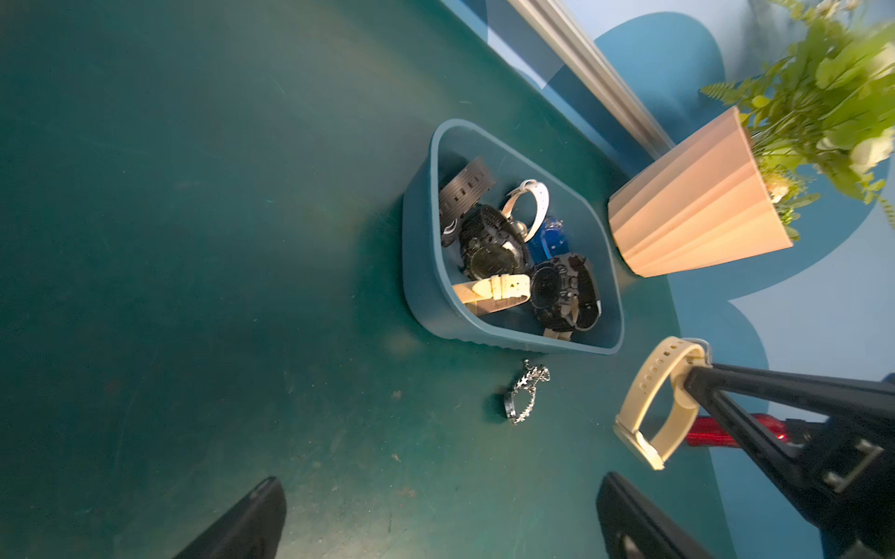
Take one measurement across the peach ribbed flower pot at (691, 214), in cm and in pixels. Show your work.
Actual span ≈ 16.8 cm
Edges: (667, 153), (713, 264)
Span in the image = √((713 − 667)² + (264 − 153)²) = 120 px
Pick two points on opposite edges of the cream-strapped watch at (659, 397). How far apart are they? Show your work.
Actual span ≈ 4.3 cm
Edges: (632, 384), (696, 416)
Span in the image = √((696 − 632)² + (416 − 384)²) = 72 px
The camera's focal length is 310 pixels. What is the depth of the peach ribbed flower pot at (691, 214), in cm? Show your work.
Distance from the camera = focal length × actual span ÷ span in the image = 310 × 16.8 ÷ 120 = 43.4 cm
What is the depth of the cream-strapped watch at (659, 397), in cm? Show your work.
Distance from the camera = focal length × actual span ÷ span in the image = 310 × 4.3 ÷ 72 = 18.5 cm
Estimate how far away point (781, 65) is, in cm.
41.8
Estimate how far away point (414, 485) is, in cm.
21.3
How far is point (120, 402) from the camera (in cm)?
14.1
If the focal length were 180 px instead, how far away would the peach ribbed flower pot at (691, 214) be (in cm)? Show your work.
Distance from the camera = focal length × actual span ÷ span in the image = 180 × 16.8 ÷ 120 = 25.2 cm
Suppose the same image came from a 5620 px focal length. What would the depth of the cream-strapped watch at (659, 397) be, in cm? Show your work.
Distance from the camera = focal length × actual span ÷ span in the image = 5620 × 4.3 ÷ 72 = 335.6 cm
